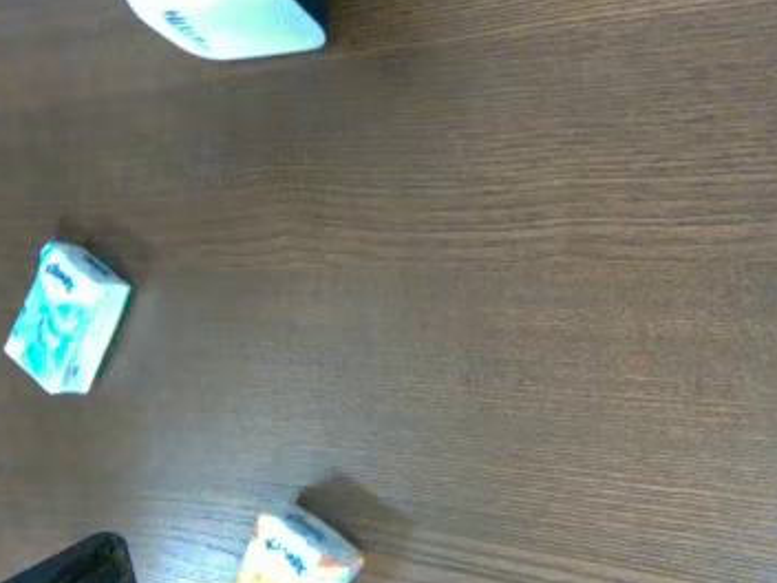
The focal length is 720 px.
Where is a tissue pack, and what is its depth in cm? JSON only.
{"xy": [65, 327], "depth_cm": 40.5}
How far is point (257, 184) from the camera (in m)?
0.390
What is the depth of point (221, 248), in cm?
40.0
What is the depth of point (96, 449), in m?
0.437
